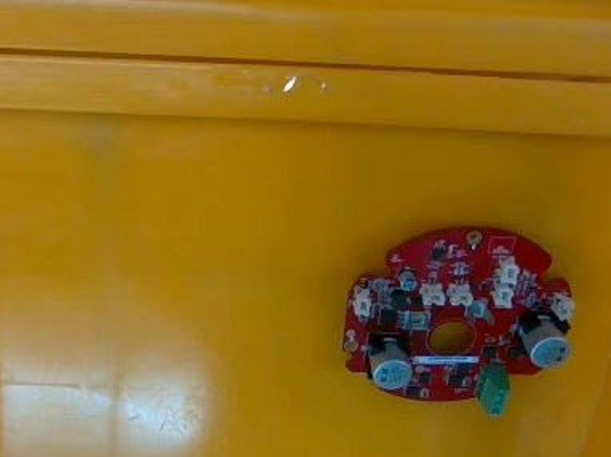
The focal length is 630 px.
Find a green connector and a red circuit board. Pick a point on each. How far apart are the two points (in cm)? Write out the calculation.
Green connector: pixel (493, 387), depth: about 26.7 cm
Red circuit board: pixel (475, 267), depth: about 24.7 cm
Gap in the image plane: about 5.5 cm
Depth gap = 26.7 - 24.7 = 2.0 cm
Distance = sqrt(gap in the image plane^2 + depth gap^2) = sqrt(5.5^2 + 2.0^2) = 5.9 cm
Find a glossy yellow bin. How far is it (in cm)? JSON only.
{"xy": [149, 72], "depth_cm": 17.3}
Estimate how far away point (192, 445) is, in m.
0.295
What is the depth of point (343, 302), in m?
0.267
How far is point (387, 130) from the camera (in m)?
0.240
